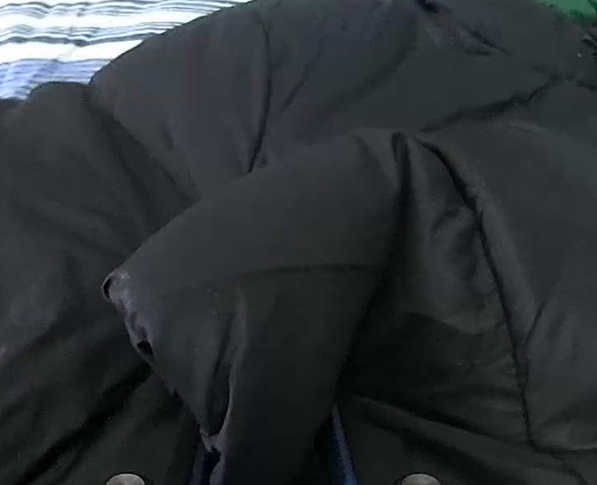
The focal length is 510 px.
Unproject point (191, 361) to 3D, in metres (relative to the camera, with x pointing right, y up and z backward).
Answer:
(-0.020, -0.022, -0.092)

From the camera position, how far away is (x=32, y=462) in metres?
0.097

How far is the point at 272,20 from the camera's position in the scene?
0.217 metres

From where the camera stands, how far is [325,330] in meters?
0.100

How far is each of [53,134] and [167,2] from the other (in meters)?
0.153

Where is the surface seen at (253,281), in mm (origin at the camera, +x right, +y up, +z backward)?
(-9, -7, -97)

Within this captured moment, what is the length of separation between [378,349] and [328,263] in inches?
1.05

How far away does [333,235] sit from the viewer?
4.20 inches

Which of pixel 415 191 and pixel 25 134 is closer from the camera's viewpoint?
pixel 415 191

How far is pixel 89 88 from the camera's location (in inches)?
7.60

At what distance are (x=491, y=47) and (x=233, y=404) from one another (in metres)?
0.215

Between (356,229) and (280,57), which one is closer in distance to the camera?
(356,229)

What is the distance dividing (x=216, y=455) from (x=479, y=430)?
63 millimetres

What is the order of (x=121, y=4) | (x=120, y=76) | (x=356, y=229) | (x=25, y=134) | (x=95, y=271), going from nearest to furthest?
(x=356, y=229), (x=95, y=271), (x=25, y=134), (x=120, y=76), (x=121, y=4)

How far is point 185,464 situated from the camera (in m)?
0.083

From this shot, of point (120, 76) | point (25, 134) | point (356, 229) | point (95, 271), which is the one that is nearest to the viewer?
point (356, 229)

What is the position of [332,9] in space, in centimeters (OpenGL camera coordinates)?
(1.8, 11.2, -22.7)

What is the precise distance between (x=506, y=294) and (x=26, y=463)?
0.124 meters

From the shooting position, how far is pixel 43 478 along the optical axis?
0.098m

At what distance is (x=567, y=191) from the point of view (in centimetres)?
15.1

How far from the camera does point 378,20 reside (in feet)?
0.743

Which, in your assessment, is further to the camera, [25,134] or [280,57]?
[280,57]

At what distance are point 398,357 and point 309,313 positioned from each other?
0.098ft
